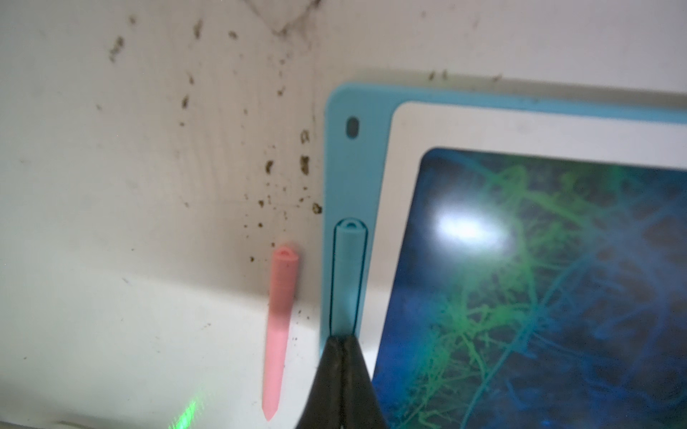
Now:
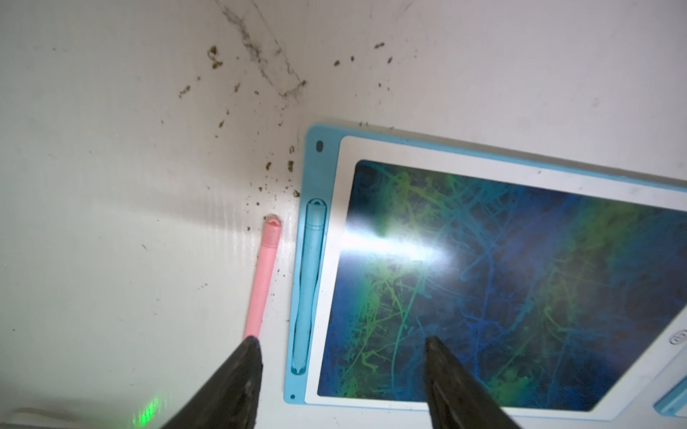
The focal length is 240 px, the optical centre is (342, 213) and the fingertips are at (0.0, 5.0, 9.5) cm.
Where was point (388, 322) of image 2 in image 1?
[461, 382]
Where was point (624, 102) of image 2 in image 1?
out of view
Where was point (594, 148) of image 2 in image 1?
out of view
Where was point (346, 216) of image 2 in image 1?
[402, 244]
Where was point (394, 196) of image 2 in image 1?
[492, 210]
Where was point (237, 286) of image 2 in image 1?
[247, 328]
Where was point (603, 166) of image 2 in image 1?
out of view
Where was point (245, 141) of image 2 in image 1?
[228, 128]
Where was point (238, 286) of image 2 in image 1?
[248, 328]
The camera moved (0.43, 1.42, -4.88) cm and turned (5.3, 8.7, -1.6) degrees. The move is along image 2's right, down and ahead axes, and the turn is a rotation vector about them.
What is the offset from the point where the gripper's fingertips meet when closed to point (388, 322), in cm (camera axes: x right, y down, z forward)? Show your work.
Same point in image 1: (461, 382)
Lens distortion: small
Corrected for the turn = (461, 382) rotated by (-5.3, -8.7, 1.6) degrees = (420, 408)
Disparity in y = 408 - 322 = 86 px
Pixels from centre = 408 - 213 = 195 px
Depth = (focal length · move down - pixels from centre · move ahead) / disparity = (240 · 1.42 - 195 · (-4.88)) / 86 = (340.8 - (-951.6)) / 86 = 1292.4 / 86 = 15.0 cm
Right of the camera ≈ 2.9 cm
Down from the camera ≈ 6.4 cm
From the fingertips = (right, down, depth) - fingertips = (2.9, 6.4, 15.0) - (0.0, 5.0, 9.5) = (2.9, 1.4, 5.5) cm
Between the fingers? no
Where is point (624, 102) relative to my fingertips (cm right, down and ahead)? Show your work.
Same point in image 1: out of view, so can't triangulate
Estimated depth ≈ 11.0 cm
Right of the camera ≈ 13.0 cm
Down from the camera ≈ -4.8 cm
From the fingertips = (right, down, depth) - fingertips = (13.0, -4.8, 11.0) - (0.0, 5.0, 9.5) = (13.0, -9.8, 1.5) cm
Between the fingers? no
